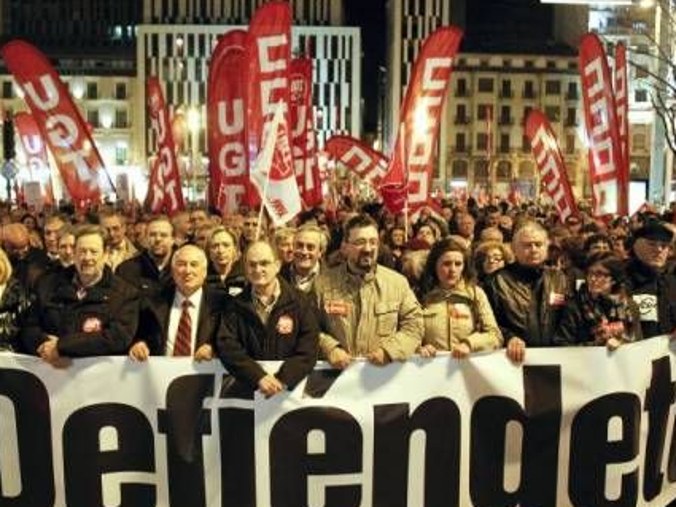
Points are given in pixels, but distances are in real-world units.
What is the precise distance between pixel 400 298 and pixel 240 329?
3.19 ft

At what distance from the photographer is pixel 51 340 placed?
14.5ft

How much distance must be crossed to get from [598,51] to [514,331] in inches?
264

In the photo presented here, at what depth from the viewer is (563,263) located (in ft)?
24.8

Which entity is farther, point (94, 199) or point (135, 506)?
point (94, 199)

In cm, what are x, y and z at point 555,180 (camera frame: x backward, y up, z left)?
(-1341, 116, -345)

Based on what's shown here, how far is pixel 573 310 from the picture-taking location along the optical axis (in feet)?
16.2

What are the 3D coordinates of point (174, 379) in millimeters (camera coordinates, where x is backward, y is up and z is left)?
(-4375, -649, 845)

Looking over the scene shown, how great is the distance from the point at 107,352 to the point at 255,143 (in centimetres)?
370

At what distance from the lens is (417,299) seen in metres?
5.26

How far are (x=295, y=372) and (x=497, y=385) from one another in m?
1.08

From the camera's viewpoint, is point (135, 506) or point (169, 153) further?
point (169, 153)

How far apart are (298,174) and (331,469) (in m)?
8.90

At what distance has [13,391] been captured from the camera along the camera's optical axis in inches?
175

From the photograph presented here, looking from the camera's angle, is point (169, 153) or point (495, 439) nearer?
point (495, 439)

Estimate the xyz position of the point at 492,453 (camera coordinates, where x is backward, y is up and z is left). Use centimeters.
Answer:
(-451, -107, -82)

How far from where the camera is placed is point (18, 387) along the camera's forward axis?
14.5 feet

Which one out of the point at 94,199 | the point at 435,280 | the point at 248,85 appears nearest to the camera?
the point at 435,280

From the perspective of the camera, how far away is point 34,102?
35.2ft

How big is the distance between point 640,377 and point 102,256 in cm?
313

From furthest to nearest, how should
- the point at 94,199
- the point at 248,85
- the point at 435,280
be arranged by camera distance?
the point at 94,199
the point at 248,85
the point at 435,280

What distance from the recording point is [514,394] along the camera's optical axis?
14.7ft

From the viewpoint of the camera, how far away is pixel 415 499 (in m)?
4.47
